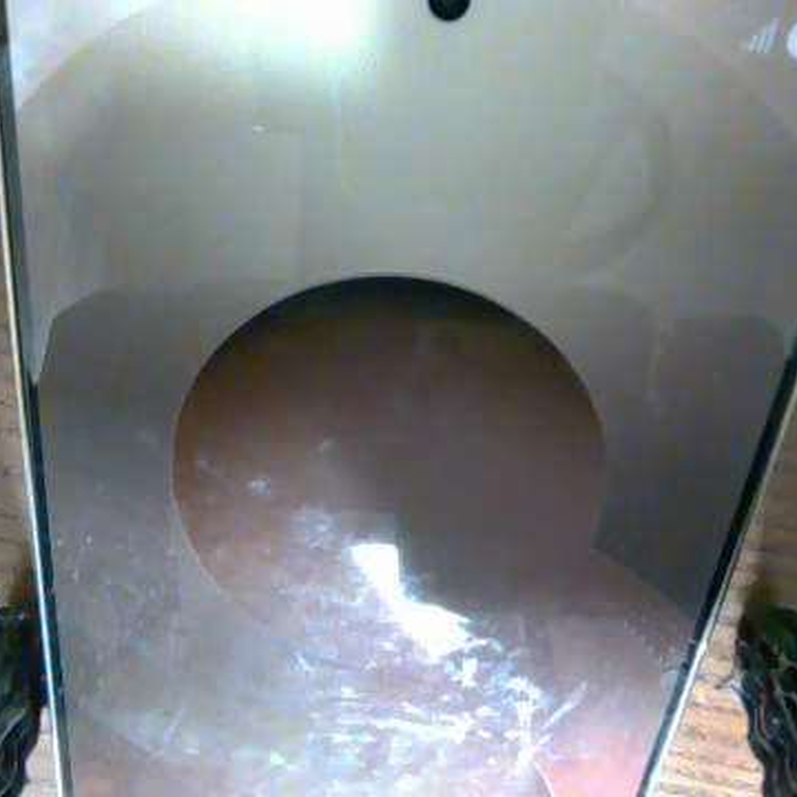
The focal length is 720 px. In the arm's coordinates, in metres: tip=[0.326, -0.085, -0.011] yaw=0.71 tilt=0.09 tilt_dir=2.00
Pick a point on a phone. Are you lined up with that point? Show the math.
Phone: at (399, 333)
Going straight down, the gripper lands at: (374, 653)
Error right in the picture: about 0.003 m
Error up in the picture: about 0.046 m
Picture right, in the arm's axes = (cos(yaw), sin(yaw)) = (cos(0.71), sin(0.71)) = (0.758, 0.652)
Picture up, in the arm's axes = (-sin(yaw), cos(yaw)) = (-0.652, 0.758)
Move = error right * picture right + error up * picture up = 0.003 * (0.758, 0.652) + 0.046 * (-0.652, 0.758) = (-0.028, 0.037) m
Target = tip + move = (0.326, -0.085) + (-0.028, 0.037) = (0.298, -0.048) m
Distance to move = sqrt((-0.028)^2 + 0.037^2) = 0.046 m
Lined up (within 0.02 m)? 0.046 >= 0.02, so no
